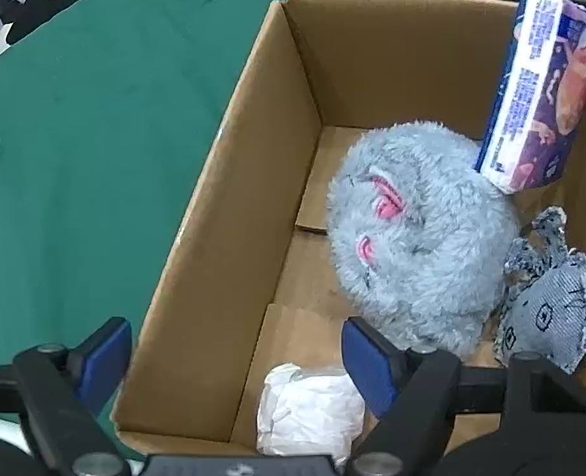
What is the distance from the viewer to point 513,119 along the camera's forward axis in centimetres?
14.5

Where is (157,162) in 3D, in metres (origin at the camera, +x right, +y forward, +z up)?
(-0.092, 0.314, 0.051)

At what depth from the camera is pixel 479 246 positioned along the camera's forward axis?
0.511 feet

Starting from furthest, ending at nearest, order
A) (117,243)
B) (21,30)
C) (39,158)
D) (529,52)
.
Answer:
(21,30), (39,158), (117,243), (529,52)

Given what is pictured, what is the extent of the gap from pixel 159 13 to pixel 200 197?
0.323m

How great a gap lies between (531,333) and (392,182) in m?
0.077

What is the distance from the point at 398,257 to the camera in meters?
0.167

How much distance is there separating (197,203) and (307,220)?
0.091 m

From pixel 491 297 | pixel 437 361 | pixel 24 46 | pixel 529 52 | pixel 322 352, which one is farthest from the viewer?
pixel 24 46

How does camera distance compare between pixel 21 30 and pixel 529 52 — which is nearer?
pixel 529 52

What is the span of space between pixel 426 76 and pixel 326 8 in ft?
0.187

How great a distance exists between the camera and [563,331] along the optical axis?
141 mm

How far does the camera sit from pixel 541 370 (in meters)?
0.087

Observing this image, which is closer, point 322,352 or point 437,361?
point 437,361

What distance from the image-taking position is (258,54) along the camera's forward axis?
18.1 cm

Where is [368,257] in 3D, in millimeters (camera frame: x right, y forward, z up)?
(27, 170, -7)

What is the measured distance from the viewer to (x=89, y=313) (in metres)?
0.275

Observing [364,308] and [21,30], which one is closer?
[364,308]

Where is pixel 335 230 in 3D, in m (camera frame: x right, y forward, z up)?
(0.016, 0.180, 0.003)

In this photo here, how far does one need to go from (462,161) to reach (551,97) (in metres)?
0.040

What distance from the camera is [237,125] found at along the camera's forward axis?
0.562 feet

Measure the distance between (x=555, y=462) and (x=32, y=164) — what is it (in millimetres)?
407

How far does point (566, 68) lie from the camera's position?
13.3 centimetres
